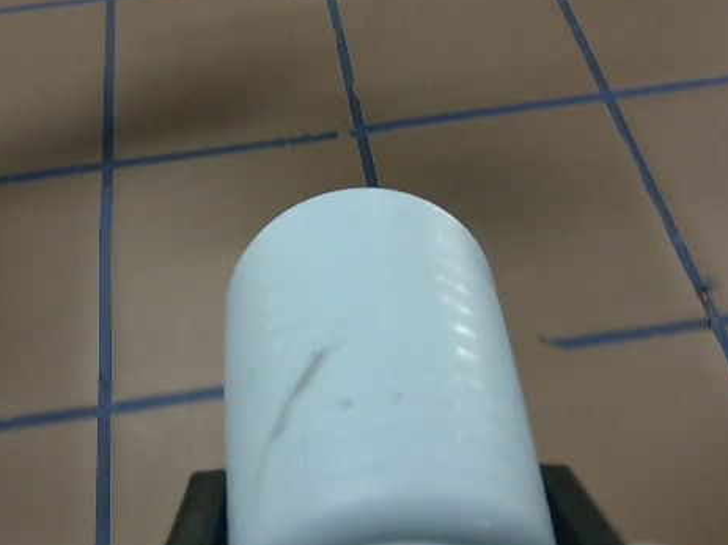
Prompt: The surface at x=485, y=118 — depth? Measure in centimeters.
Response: 69.1

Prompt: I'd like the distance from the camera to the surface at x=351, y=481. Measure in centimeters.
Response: 13.3

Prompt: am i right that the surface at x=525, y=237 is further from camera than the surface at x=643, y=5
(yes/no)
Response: No.

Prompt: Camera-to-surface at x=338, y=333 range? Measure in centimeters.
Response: 15.9

